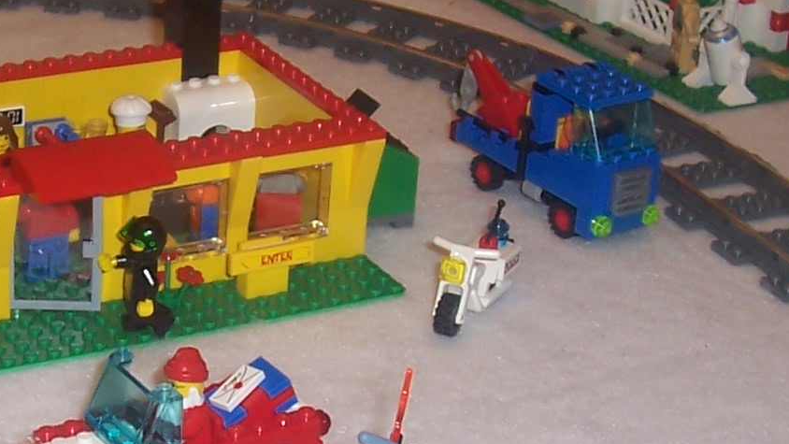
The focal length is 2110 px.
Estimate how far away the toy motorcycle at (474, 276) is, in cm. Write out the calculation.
Edges: (504, 199), (439, 334)
True size ≈ 5.1 cm
Size in pixels = sqrt((504 - 439)^2 + (334 - 199)^2) = 150 px
Distance from the camera = focal length * true size / size in pixels = 2110 * 5.1 / 150 = 71.7 cm
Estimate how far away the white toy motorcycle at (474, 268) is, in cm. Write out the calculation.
Edges: (504, 199), (436, 333)
True size ≈ 5.1 cm
Size in pixels = sqrt((504 - 436)^2 + (333 - 199)^2) = 150 px
Distance from the camera = focal length * true size / size in pixels = 2110 * 5.1 / 150 = 71.7 cm
